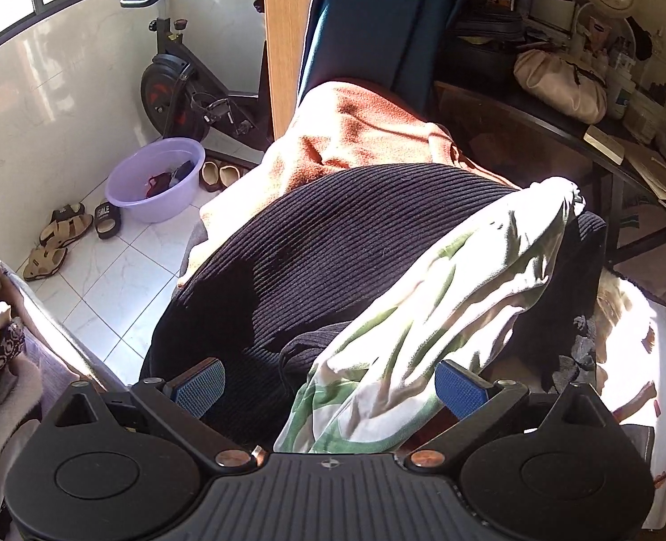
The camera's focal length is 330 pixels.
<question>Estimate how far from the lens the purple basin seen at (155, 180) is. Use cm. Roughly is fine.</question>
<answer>Roughly 132 cm.</answer>
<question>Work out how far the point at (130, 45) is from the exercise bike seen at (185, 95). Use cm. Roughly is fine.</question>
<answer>Roughly 56 cm.</answer>
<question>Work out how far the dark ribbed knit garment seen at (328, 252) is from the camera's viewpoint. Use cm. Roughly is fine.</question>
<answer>Roughly 36 cm.</answer>
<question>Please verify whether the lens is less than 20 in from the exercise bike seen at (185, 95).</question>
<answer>Nope.</answer>
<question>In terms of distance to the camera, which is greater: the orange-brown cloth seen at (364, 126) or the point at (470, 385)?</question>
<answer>The orange-brown cloth seen at (364, 126).</answer>
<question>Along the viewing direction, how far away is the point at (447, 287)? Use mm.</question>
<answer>Roughly 298 mm.</answer>
